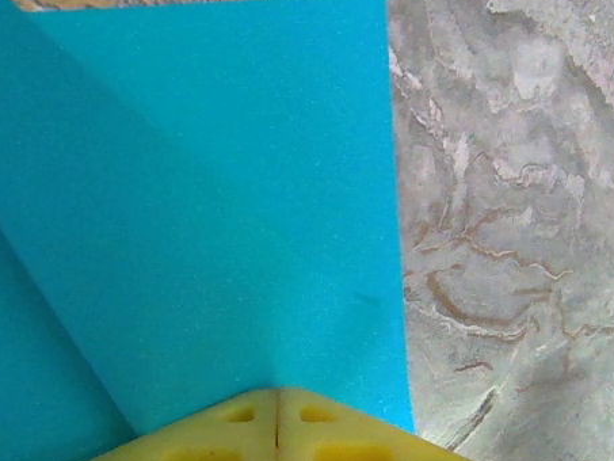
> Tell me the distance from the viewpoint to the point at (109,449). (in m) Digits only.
0.073
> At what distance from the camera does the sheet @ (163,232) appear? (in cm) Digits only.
7.2
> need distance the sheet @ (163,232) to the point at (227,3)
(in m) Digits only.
0.034
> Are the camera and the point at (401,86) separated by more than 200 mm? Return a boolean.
False
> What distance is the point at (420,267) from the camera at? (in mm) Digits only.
117
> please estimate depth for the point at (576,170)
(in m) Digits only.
0.160
